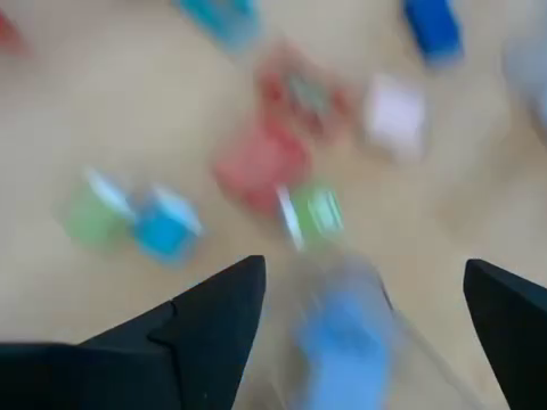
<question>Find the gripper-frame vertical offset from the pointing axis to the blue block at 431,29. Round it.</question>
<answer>It's 9 cm up in the gripper's frame.</answer>
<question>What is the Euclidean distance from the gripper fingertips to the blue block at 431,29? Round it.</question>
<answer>Something like 27 cm.</answer>
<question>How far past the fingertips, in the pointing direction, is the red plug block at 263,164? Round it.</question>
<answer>15 cm from the fingertips.</answer>
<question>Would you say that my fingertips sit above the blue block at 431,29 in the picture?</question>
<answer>No.</answer>
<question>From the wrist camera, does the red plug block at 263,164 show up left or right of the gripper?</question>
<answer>I'd say left.</answer>
